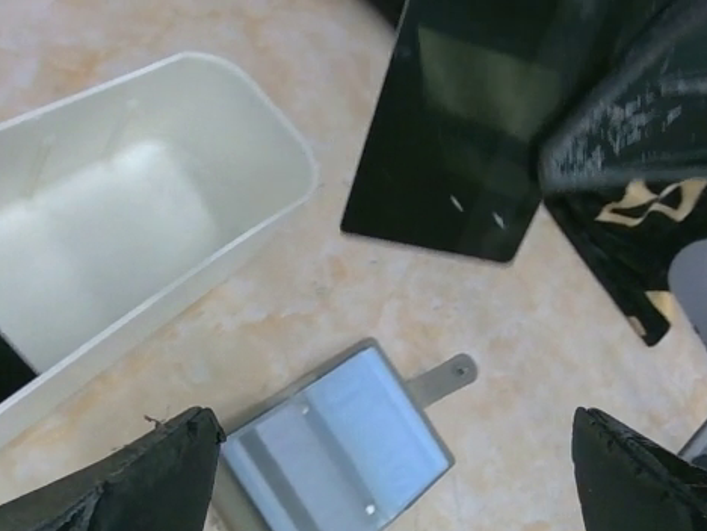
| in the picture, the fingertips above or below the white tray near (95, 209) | below |
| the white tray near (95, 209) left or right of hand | left |
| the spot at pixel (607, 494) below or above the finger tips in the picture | below |
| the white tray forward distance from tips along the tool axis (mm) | 214 |
